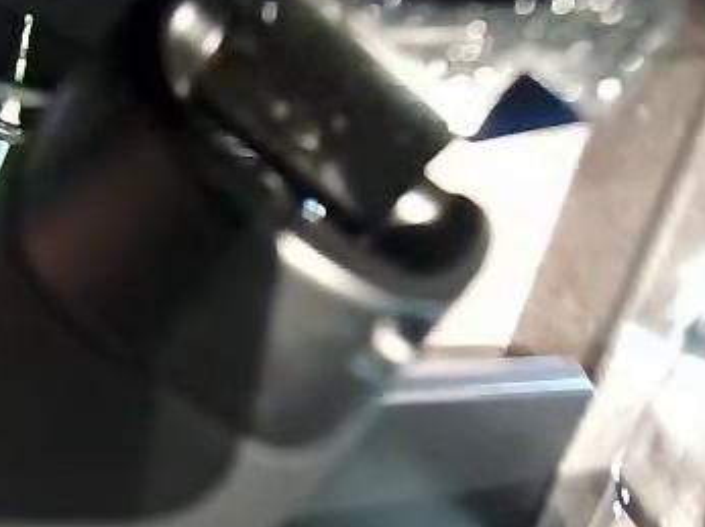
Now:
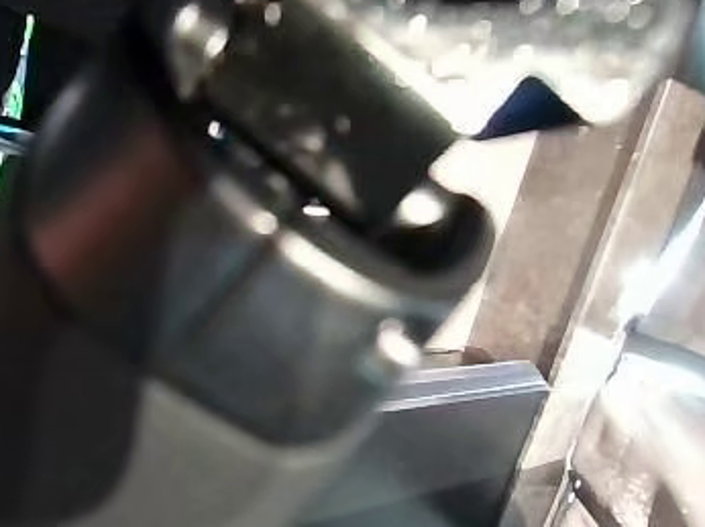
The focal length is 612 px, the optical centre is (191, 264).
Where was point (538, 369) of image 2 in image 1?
[583, 367]
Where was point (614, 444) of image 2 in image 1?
[666, 454]
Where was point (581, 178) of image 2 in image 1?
[640, 162]
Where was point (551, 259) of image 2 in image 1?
[602, 251]
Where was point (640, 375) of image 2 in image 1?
[699, 382]
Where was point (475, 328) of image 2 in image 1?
[520, 323]
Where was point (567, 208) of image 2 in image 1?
[622, 197]
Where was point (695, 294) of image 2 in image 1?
out of view
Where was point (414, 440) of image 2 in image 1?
[440, 433]
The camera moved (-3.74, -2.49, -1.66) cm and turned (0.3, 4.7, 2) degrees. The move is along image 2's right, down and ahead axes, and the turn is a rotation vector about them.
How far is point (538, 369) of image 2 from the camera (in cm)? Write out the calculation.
Match in image 1: (583, 367)
Lens distortion: small
Without the rotation = (583, 367) rotated by (-0.3, -4.7, -2) degrees = (519, 353)
Shift in x = 519 - 538 = -19 px
Pixels from centre = 519 - 191 = 328 px
Depth = (focal length · move right - pixels from centre · move ahead) / shift = (612 · (-3.74) - 328 · (-1.66)) / (-19) = (-2288.88 - (-544.48)) / (-19) = -1744.4 / (-19) = 91.8 cm
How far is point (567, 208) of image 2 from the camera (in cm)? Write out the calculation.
Match in image 1: (622, 197)
Lens distortion: small
Without the rotation = (622, 197) rotated by (-0.3, -4.7, -2) degrees = (548, 190)
Shift in x = 548 - 567 = -19 px
Pixels from centre = 548 - 191 = 357 px
Depth = (focal length · move right - pixels from centre · move ahead) / shift = (612 · (-3.74) - 357 · (-1.66)) / (-19) = (-2288.88 - (-592.62)) / (-19) = -1696.26 / (-19) = 89.3 cm
